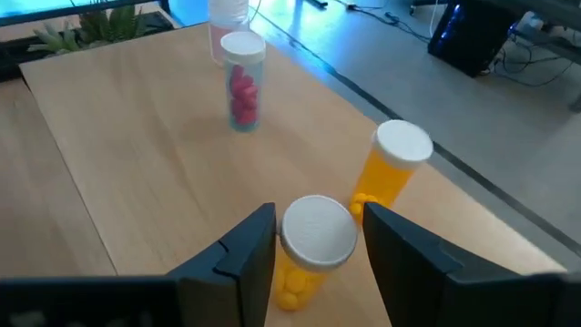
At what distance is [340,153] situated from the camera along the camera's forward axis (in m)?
0.209

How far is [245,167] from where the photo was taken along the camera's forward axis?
19.1cm

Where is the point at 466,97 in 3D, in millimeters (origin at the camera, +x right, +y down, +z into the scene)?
(1278, -475, 2099)

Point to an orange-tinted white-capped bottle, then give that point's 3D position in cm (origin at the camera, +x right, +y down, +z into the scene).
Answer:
(391, 172), at (4.6, 0.4, 13.4)

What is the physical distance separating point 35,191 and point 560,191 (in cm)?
218.8

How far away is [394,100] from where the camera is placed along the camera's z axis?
6.523 feet

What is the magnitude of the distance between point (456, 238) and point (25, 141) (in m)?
0.471

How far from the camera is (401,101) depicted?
1.987 m

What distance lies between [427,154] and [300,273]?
74 mm

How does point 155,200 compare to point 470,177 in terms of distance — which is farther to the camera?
point 470,177

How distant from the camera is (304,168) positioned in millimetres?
196

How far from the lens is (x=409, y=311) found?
73 mm

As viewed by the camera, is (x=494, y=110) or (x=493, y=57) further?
(x=493, y=57)

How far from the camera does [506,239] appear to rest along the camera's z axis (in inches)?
6.90

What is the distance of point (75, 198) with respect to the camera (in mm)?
324

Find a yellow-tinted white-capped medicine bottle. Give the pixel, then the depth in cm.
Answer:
[312, 250], 9.3 cm

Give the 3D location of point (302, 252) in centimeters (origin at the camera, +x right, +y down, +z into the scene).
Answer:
(0.4, 2.8, 9.2)

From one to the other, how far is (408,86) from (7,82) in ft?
7.083

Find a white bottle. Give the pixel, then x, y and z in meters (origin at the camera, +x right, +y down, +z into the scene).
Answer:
(227, 13), at (-0.049, -0.115, 0.227)

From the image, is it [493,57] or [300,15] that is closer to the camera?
[493,57]
